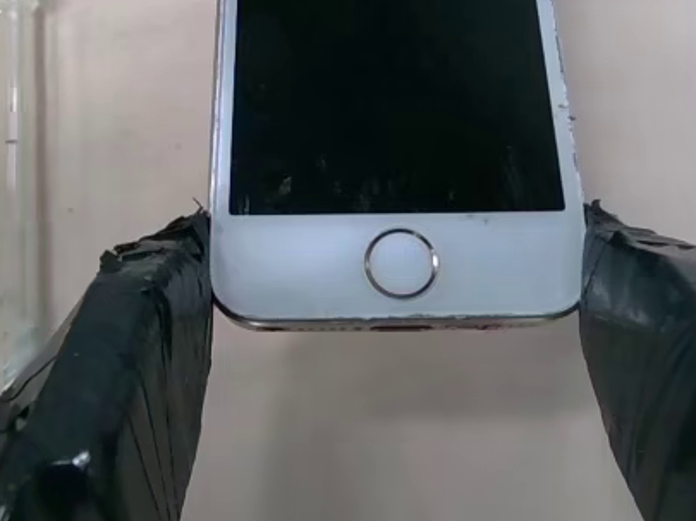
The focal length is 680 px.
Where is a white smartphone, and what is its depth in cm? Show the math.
Position in the image: (396, 186)
Endpoints: (219, 55), (559, 55)
Size in the image = 559 - 219 = 340 px
True size ≈ 5.2 cm
Distance from the camera = focal length × true size / size in the image = 680 × 5.2 / 340 = 10.4 cm
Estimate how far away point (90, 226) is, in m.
0.149
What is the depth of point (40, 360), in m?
0.064
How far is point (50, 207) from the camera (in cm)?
15.1
